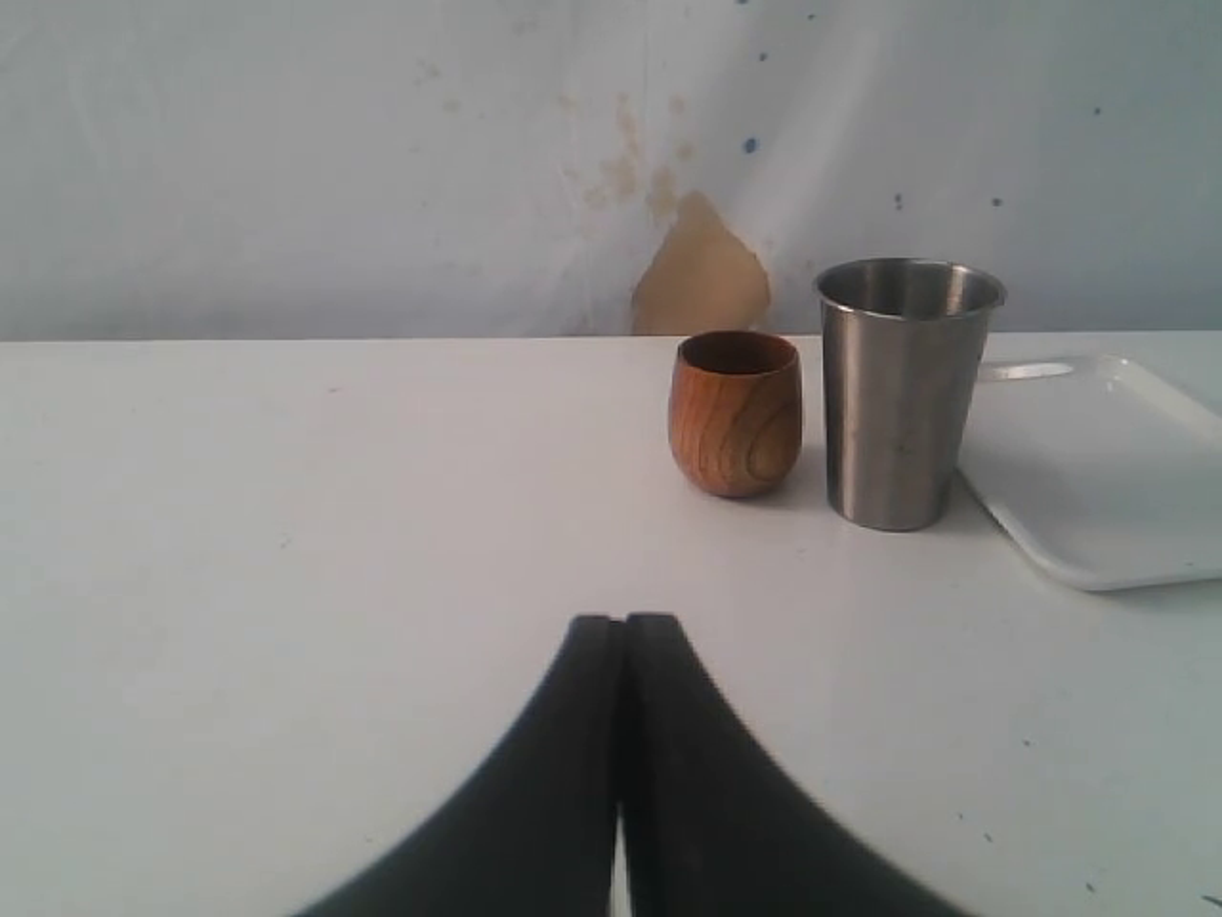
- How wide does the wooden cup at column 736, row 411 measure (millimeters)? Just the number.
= 69
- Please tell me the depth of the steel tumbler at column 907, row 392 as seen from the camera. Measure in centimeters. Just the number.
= 43.2
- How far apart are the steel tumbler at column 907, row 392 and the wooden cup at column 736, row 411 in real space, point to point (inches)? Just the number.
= 3.3
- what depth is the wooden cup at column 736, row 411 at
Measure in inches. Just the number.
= 18.6
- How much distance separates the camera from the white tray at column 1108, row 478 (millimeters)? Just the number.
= 508
